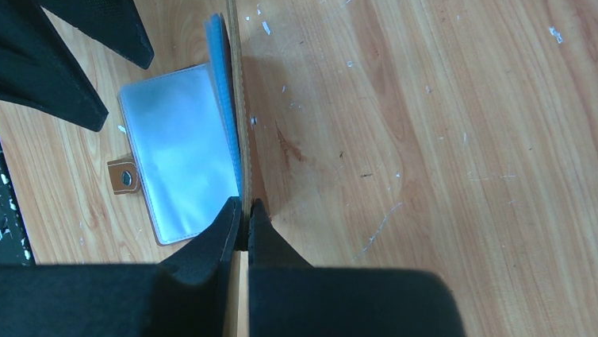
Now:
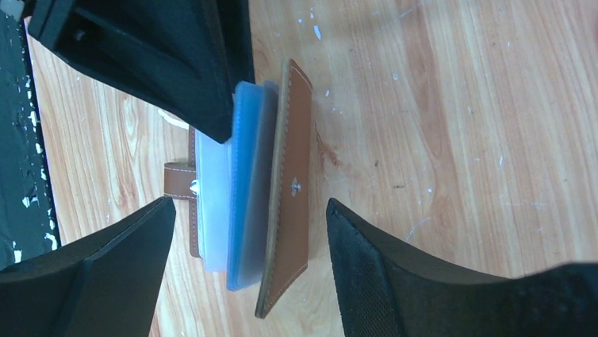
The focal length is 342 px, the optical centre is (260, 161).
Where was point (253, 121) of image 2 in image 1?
moved
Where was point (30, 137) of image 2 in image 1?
out of view
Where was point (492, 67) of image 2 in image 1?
[445, 43]
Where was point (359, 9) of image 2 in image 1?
[305, 0]
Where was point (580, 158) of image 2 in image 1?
[542, 125]
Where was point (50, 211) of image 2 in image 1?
[23, 241]
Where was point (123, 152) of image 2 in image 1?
[89, 173]
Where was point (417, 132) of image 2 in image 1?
[378, 117]
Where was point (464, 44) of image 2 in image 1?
[414, 23]
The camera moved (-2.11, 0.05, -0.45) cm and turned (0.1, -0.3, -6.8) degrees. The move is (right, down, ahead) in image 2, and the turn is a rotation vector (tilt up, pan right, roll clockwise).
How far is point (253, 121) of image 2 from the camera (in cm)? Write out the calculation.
In image 1: it moved, so can't triangulate
Depth by eye ≈ 14.4 cm
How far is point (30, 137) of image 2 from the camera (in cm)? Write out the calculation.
In image 1: out of view, so can't triangulate
Depth by eye ≈ 25.6 cm
